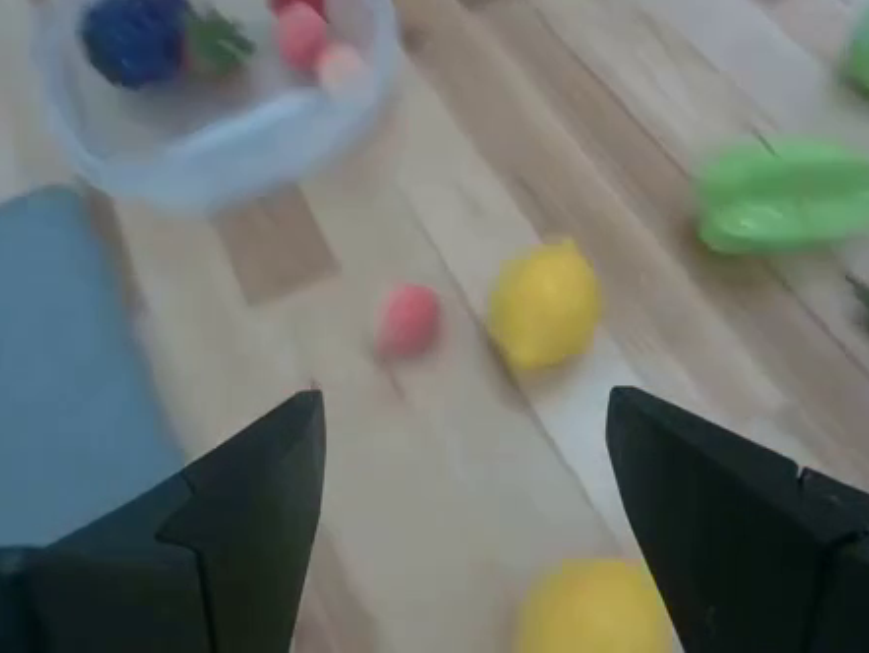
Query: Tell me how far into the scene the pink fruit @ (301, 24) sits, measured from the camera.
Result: 332 millimetres
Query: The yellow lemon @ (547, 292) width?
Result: 45 millimetres
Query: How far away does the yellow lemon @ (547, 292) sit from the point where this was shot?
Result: 241 millimetres
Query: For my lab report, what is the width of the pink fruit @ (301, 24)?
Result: 27 millimetres
